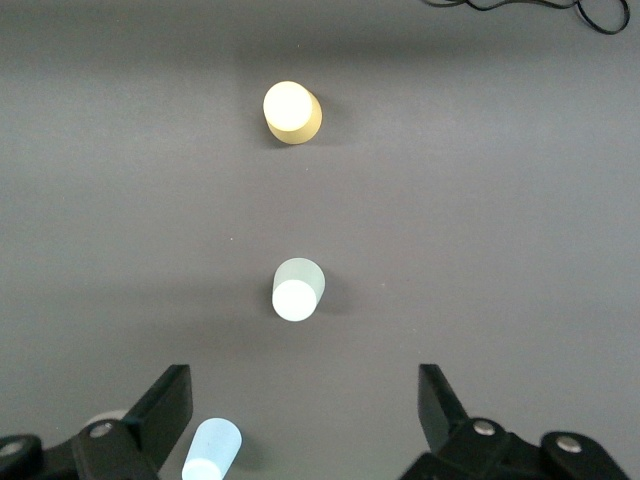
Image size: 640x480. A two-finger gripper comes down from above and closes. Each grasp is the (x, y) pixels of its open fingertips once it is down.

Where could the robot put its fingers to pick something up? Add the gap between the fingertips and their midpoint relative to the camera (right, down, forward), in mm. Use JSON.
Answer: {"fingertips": [[268, 282], [325, 296]], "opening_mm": 79, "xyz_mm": [-35, 65, 525]}

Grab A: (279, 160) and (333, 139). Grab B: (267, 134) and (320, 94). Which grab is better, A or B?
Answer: B

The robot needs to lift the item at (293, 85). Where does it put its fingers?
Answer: [[266, 132], [319, 94]]

